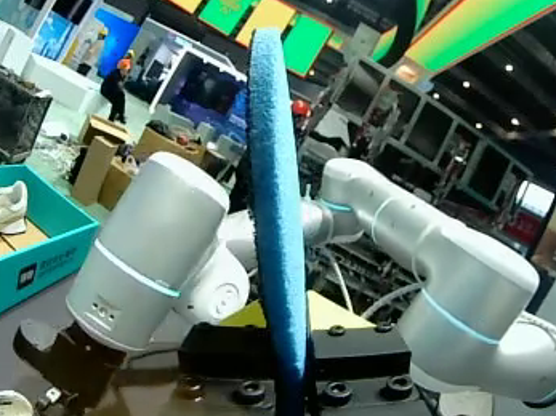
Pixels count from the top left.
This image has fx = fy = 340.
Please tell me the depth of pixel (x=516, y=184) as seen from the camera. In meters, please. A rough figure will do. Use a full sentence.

From the lens, pixel (x=516, y=184) is about 2.2 metres away.

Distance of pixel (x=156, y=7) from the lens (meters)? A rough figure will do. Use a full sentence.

The camera is separated from pixel (x=156, y=7) by 6.1 metres.

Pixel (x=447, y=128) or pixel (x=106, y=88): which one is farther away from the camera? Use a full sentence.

Of pixel (x=447, y=128) and pixel (x=106, y=88), the one with the larger depth is pixel (x=106, y=88).

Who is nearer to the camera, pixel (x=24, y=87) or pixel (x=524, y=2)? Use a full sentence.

Between pixel (x=24, y=87) and pixel (x=524, y=2), the lens is nearest to pixel (x=24, y=87).

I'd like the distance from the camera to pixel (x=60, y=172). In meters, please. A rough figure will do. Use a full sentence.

The distance from the camera to pixel (x=60, y=172) comes out to 2.9 metres.

